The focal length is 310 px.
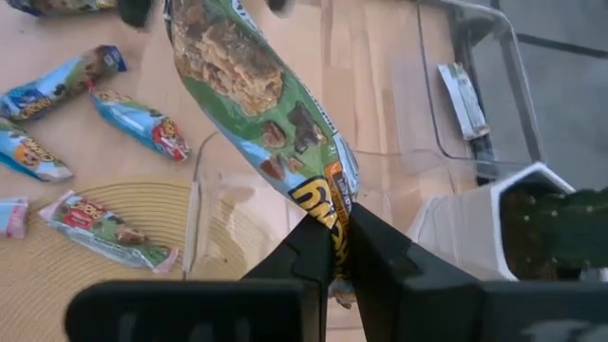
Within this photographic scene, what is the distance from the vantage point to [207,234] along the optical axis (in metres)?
0.335

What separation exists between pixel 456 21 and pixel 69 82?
58.2 cm

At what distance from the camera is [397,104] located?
1.516 ft

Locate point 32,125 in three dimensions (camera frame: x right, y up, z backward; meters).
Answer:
(-0.287, 0.047, -0.323)

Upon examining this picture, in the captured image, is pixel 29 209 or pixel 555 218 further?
pixel 29 209

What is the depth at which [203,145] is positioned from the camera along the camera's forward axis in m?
0.366

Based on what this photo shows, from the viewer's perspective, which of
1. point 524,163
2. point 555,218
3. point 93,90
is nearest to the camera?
point 555,218

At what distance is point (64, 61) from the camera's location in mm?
353

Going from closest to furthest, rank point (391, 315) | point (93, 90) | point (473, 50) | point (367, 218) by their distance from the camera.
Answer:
point (391, 315) → point (367, 218) → point (93, 90) → point (473, 50)

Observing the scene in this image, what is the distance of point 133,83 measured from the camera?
0.366 meters

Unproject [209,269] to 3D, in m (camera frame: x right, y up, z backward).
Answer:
(-0.099, -0.106, -0.325)

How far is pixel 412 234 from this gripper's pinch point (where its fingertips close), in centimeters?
31.7

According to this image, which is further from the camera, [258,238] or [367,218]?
[258,238]

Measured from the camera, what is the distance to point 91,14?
1.239 feet

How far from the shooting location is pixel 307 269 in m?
0.062

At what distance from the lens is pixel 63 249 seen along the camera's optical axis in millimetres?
296

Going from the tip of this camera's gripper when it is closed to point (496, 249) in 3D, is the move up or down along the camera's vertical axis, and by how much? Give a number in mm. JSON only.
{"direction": "down", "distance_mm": 52}

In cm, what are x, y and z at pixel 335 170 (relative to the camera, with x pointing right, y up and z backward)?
(0.9, 0.0, -8.7)

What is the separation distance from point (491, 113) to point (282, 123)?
488 millimetres

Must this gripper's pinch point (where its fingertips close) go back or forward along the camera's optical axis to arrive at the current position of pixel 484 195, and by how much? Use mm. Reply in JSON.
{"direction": "forward", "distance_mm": 185}

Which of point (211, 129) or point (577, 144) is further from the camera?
point (577, 144)

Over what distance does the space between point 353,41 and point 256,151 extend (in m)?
0.449

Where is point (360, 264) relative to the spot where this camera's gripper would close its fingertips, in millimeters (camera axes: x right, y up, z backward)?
(6, -8, 24)

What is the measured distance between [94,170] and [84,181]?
0.015m

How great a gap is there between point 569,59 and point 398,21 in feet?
7.897

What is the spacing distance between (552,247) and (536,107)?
210.5cm

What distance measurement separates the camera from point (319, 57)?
450 millimetres
